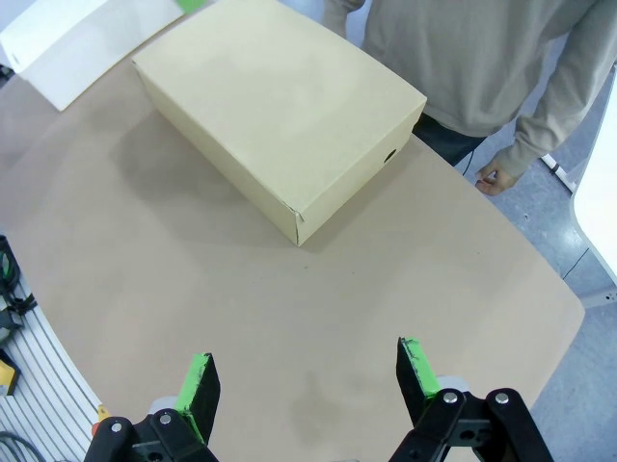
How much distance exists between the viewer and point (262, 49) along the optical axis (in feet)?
1.297

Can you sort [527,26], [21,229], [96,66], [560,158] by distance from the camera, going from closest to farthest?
[527,26] < [21,229] < [96,66] < [560,158]

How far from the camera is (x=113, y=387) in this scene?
398 millimetres

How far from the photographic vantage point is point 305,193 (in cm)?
34.0

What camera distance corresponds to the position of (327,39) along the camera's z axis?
0.401 m

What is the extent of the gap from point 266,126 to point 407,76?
0.365m

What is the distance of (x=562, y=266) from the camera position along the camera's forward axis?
1335mm

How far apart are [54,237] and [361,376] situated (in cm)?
50.2

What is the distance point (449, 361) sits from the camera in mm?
408

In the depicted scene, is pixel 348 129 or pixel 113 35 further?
pixel 113 35

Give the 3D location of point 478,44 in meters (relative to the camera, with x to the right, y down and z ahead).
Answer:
(0.260, -0.295, 0.425)

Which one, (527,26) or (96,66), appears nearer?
(527,26)

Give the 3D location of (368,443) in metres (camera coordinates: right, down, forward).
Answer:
(0.078, 0.255, 0.381)

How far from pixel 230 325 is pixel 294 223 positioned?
161 millimetres

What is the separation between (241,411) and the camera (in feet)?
1.292

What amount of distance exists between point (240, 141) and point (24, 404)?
0.702 metres

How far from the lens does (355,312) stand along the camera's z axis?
42.7 cm

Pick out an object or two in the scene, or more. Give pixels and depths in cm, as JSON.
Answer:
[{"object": "box", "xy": [281, 107], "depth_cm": 37.0}]
